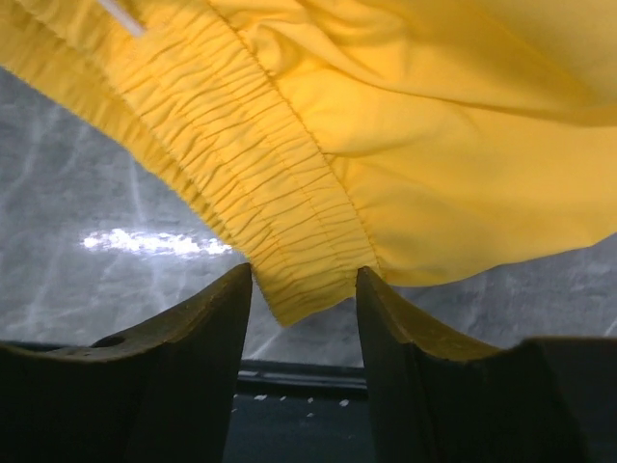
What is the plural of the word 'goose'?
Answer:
The plural of 'goose' is 'geese'.
Compute the depth of the point at (411, 177) in camera coordinates.
Answer:
From the viewpoint of this photo, the point at (411, 177) is 153 mm away.
What's the additional depth of the point at (519, 320) compared with the point at (518, 36)?
Answer:
From the viewpoint, the point at (519, 320) is farther than the point at (518, 36) by approximately 46 mm.
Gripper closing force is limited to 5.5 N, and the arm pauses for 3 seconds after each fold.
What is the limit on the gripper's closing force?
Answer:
5.5 N
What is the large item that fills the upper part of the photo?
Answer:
A yellow piece of clothing
How far do you reckon the point at (5, 333) is from the table near (144, 241)?
Answer:
In the real scene, the point at (5, 333) and the table near (144, 241) are separated by 87 mm, point to point.
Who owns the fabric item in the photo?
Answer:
Can't tell from the photo
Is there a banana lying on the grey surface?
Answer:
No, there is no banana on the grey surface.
